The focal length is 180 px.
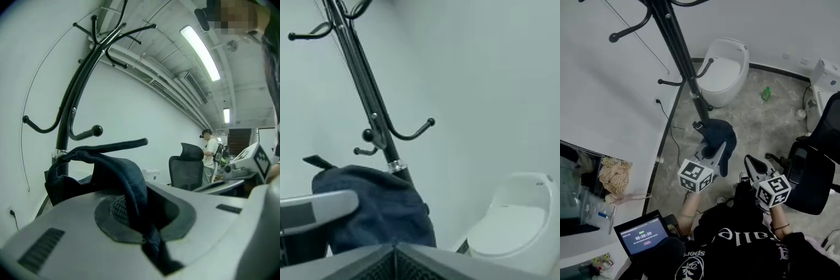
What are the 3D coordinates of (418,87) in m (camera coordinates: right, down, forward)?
(-0.011, -0.455, 1.568)

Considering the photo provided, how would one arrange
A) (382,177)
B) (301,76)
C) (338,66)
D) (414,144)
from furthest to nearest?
(414,144)
(338,66)
(301,76)
(382,177)

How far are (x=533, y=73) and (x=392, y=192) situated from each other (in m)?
1.39

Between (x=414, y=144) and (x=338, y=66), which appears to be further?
(x=414, y=144)

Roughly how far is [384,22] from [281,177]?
1521 millimetres

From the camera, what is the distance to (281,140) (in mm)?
726

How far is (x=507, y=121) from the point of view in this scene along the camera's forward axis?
1.38 meters

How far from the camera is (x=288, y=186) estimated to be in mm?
692

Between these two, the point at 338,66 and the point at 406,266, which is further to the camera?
the point at 338,66

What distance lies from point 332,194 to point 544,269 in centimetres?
122.0

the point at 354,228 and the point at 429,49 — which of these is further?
the point at 429,49

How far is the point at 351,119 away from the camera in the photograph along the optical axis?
3.368 feet

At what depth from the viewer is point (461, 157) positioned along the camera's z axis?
5.522 ft

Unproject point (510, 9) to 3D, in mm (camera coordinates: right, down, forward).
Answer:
(667, -936, 1148)

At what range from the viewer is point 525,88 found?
1247mm

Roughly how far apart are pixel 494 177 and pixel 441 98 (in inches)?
32.93

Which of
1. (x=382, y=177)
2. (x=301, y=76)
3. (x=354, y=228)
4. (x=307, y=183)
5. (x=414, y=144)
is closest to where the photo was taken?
(x=354, y=228)

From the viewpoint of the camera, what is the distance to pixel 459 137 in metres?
1.66

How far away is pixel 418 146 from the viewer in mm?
1357

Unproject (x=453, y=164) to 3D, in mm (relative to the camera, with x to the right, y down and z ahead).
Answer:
(297, 217, 1615)

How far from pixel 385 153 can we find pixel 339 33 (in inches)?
13.04

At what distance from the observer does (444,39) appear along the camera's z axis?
1.52 metres

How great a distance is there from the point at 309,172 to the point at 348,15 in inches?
27.84
